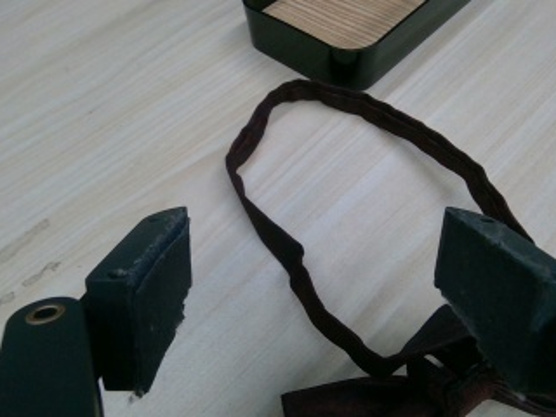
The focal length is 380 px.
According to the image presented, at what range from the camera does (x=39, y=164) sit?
0.21 meters

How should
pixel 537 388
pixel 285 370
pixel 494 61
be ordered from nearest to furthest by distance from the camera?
pixel 537 388 < pixel 285 370 < pixel 494 61

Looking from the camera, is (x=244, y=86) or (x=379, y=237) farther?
(x=244, y=86)

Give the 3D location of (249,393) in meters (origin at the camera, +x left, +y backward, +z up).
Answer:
(0.011, -0.142, -0.070)

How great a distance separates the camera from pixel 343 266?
16.5 centimetres

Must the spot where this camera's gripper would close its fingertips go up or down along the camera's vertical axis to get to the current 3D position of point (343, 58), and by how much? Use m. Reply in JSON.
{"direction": "up", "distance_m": 0.088}

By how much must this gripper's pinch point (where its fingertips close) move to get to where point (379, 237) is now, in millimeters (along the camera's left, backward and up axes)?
(-35, -57, -5)

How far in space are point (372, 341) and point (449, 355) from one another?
3.9 centimetres

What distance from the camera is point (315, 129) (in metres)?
0.21

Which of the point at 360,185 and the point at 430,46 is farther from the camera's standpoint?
the point at 430,46

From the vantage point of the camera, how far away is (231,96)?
0.23m

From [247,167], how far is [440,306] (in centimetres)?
11.2

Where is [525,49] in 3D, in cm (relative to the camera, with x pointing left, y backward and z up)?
(-15.0, -22.5, 9.6)

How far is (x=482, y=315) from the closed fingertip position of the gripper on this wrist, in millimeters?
49

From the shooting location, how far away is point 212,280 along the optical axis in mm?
167

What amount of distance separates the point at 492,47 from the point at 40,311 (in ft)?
0.87

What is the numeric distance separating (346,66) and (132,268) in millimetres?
174

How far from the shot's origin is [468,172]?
18.1cm

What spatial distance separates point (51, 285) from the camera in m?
0.17

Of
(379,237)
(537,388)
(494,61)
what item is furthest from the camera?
(494,61)

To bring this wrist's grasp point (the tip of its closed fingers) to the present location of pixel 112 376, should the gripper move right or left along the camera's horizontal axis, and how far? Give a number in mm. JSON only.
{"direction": "left", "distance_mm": 42}

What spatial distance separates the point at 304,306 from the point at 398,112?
118 mm

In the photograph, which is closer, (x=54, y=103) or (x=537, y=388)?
(x=537, y=388)

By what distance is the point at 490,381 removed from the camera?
0.10 metres

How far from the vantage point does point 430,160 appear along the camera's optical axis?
0.19m

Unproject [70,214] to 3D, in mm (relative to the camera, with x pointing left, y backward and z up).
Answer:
(106, -194, -3)

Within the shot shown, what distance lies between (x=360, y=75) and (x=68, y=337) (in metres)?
0.19
